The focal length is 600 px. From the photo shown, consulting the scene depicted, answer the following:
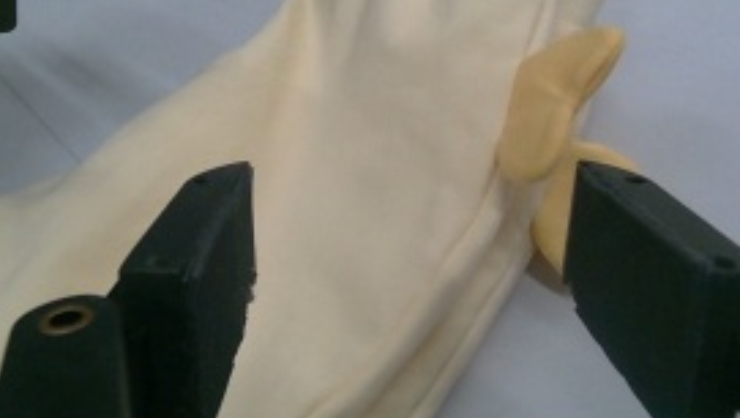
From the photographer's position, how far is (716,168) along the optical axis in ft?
0.62

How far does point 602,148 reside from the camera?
0.18 metres

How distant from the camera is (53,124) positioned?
0.875 feet

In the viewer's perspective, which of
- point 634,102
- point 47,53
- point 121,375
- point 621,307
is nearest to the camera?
point 121,375

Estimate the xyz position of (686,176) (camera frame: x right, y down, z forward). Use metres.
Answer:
(0.101, -0.011, 0.190)

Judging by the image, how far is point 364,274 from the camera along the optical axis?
0.17m

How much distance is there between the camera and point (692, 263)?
7.1cm

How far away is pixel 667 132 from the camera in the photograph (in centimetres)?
20.1

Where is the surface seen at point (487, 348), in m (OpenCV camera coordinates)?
(0.033, 0.039, 0.170)

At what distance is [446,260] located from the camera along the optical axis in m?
0.15

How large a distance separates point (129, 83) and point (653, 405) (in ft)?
0.85

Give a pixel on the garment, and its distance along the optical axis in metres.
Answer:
(380, 157), 0.181 metres

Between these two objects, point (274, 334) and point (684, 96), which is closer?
point (274, 334)

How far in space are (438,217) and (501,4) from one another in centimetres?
6.9

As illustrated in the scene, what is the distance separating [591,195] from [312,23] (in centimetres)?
16.9

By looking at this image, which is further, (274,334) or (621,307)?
(274,334)

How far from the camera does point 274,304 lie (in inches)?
6.95

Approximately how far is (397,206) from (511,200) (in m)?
0.03
